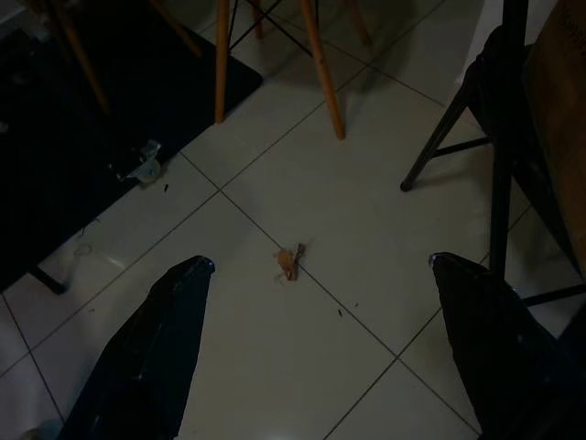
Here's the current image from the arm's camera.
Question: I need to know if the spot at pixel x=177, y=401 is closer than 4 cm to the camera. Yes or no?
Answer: no

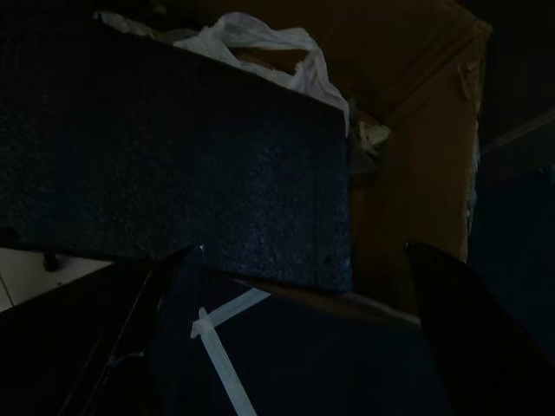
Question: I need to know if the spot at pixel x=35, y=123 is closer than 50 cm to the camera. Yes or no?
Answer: yes

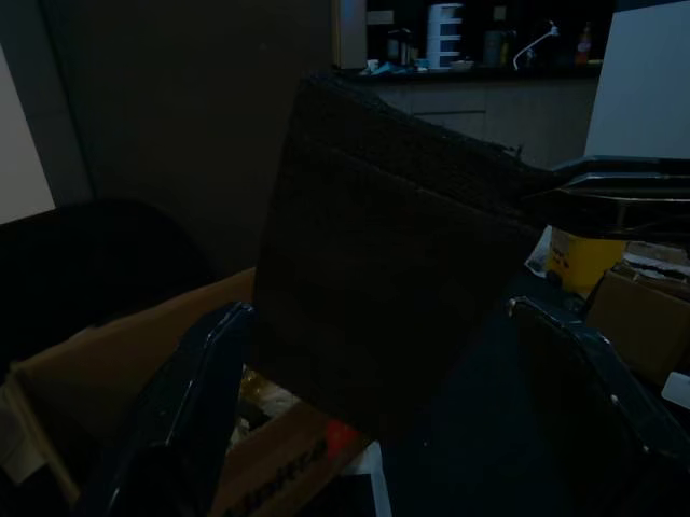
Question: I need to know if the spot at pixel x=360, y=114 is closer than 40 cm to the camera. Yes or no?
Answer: yes

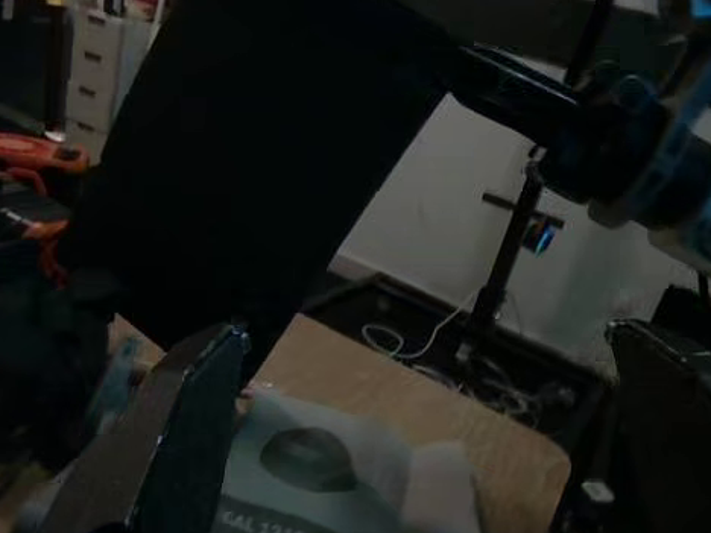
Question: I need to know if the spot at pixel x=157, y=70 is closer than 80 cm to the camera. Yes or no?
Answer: yes

